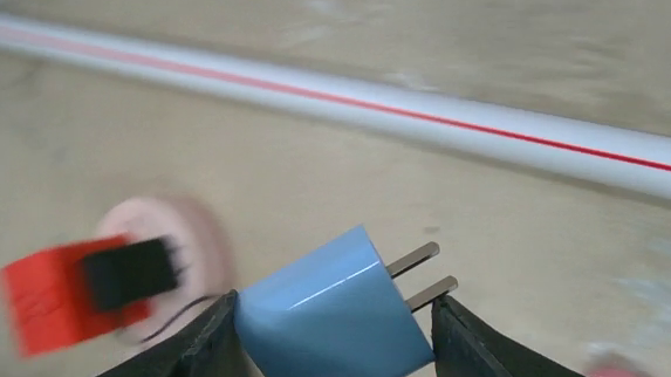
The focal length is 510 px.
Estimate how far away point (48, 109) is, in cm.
42.1
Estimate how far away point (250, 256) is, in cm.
33.9
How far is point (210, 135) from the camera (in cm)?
34.3
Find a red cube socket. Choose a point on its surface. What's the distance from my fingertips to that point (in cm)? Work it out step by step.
Where the fingertips would meet: pixel (340, 300), depth: about 14.8 cm
Red cube socket: pixel (56, 320), depth: about 29.7 cm
Forward = object depth - fingertip depth = 29.7 - 14.8 = 14.9 cm
Right of the fingertips: about -16.9 cm
Down from the fingertips: about 3.9 cm
Straight-line distance = sqrt(forward^2 + right^2 + down^2) = sqrt(14.9^2 + (-16.9)^2 + 3.9^2) = 22.9 cm
